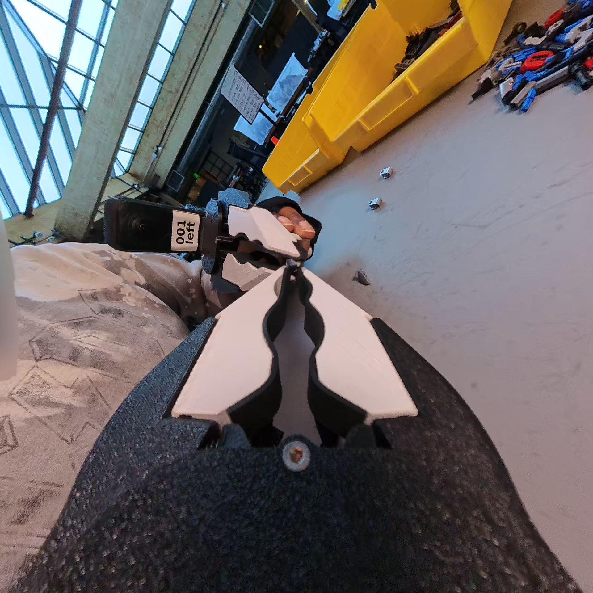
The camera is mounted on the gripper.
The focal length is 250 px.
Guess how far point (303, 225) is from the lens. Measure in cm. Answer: 20.2 centimetres from the camera.
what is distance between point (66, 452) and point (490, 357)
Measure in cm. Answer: Best guess: 30.8 centimetres.
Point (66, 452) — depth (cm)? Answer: The depth is 20.2 centimetres.
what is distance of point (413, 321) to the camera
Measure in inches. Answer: Depth: 6.6 inches.
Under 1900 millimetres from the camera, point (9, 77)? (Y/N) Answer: N
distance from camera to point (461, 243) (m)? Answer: Maybe 0.169 metres.
